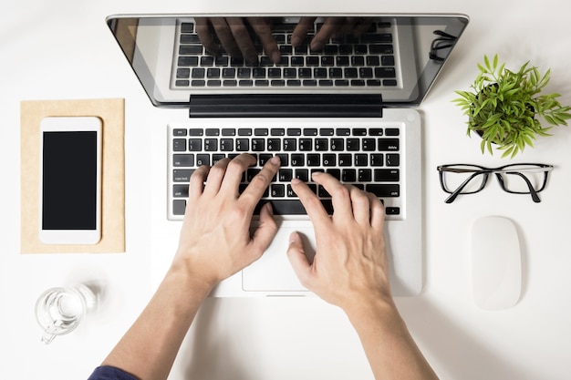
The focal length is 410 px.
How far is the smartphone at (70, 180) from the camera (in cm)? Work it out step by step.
Edges: (72, 116), (71, 244)
Actual span parallel to the image plane ≈ 24.2 cm
Span in pixels = √((72 - 71)² + (244 - 116)²) = 128 px
Depth = focal length · actual span / span in pixels = 410 · 24.2 / 128 = 77.5 cm
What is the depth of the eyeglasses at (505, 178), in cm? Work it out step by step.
Edges: (439, 182), (547, 182)
Actual span parallel to the image plane ≈ 20.0 cm
Span in pixels = 547 - 439 = 108 px
Depth = focal length · actual span / span in pixels = 410 · 20.0 / 108 = 75.9 cm
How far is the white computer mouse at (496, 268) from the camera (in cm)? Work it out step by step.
Edges: (496, 215), (496, 310)
Actual span parallel to the image plane ≈ 17.1 cm
Span in pixels = 310 - 215 = 95 px
Depth = focal length · actual span / span in pixels = 410 · 17.1 / 95 = 73.8 cm
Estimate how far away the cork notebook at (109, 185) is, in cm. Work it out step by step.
Edges: (72, 100), (72, 253)
Actual span parallel to the image plane ≈ 29.1 cm
Span in pixels = 253 - 100 = 153 px
Depth = focal length · actual span / span in pixels = 410 · 29.1 / 153 = 78.0 cm
